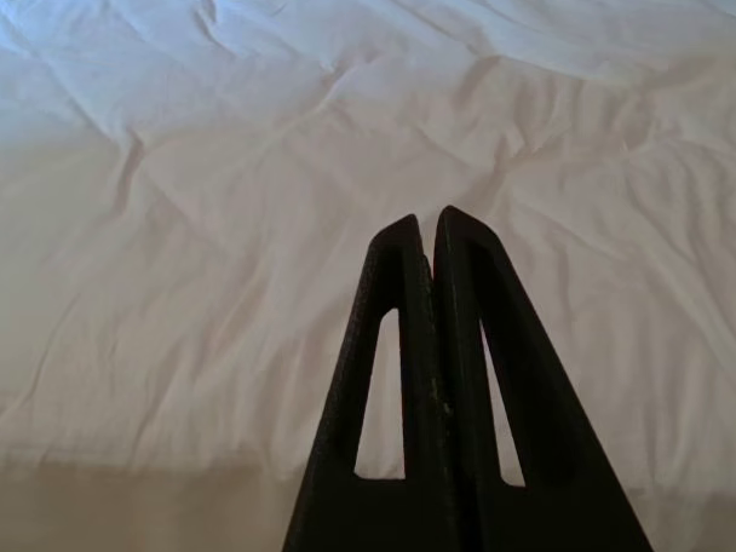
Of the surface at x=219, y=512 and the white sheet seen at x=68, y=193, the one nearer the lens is the surface at x=219, y=512.
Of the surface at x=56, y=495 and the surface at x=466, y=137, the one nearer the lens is the surface at x=56, y=495.
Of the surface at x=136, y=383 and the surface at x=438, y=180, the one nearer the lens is the surface at x=136, y=383.
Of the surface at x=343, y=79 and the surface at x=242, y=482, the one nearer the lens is the surface at x=242, y=482.
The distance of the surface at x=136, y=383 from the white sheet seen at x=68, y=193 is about 8in.
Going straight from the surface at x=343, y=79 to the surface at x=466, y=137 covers 6in.
